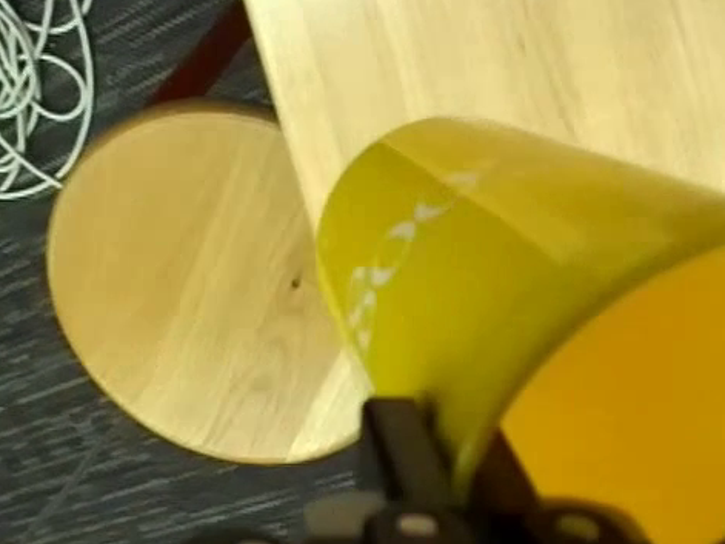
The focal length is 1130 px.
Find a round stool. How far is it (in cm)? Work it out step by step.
Pixel: (185, 275)
Edges: (133, 117), (246, 462)
Span in the image = √((246 - 133)² + (462 - 117)²) = 363 px
True span ≈ 32.5 cm
Depth = focal length × true span / span in the image = 1130 × 32.5 / 363 = 101.2 cm
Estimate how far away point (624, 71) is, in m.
0.459
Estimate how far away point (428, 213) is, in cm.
20.2
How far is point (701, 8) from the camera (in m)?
0.439
